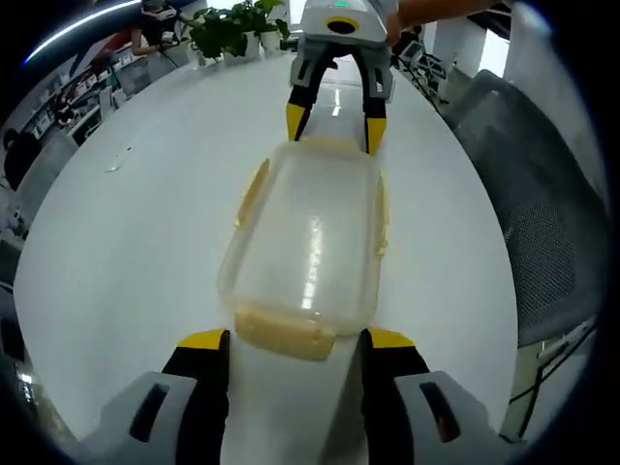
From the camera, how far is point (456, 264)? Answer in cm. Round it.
14 cm.
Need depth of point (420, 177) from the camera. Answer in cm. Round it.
19 cm.
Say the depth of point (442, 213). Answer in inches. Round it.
7 in.
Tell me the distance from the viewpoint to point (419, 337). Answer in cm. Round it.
12 cm.
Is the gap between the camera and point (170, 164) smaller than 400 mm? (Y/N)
Y.
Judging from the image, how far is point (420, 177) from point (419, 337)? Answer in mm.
161 mm.
